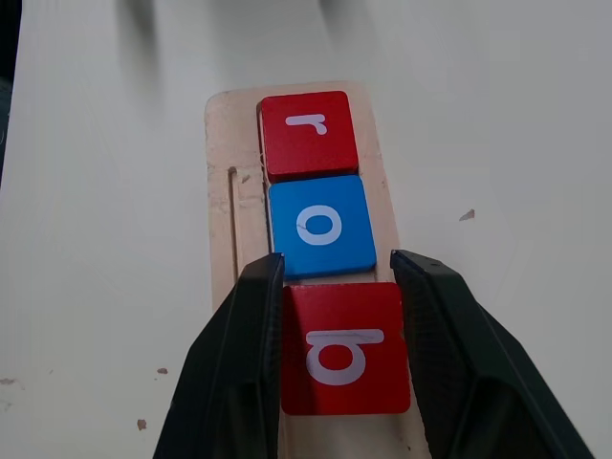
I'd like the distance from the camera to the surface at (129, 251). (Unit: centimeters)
Around 13.2cm.

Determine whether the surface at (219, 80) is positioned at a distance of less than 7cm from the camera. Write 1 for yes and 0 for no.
0

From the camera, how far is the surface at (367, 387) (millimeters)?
Its depth is about 92mm.

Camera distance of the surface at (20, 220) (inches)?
Depth: 5.3in.

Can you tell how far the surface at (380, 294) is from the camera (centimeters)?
Approximately 9.6cm.

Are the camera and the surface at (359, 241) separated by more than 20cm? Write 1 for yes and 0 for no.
0

